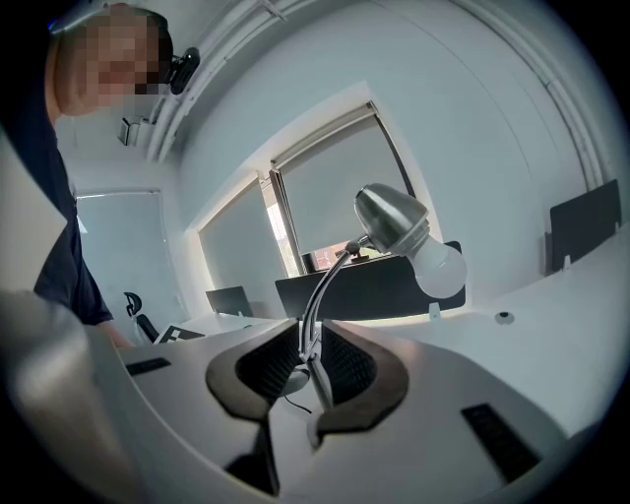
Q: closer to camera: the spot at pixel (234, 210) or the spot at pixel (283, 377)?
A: spot at pixel (283, 377)
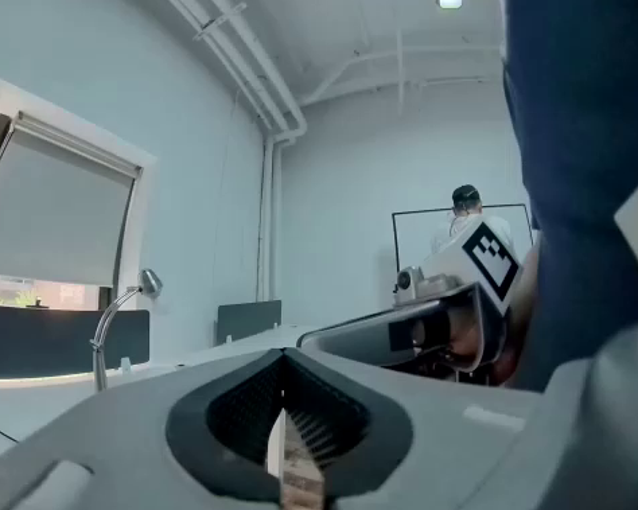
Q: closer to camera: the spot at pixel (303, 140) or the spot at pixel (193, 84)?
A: spot at pixel (193, 84)
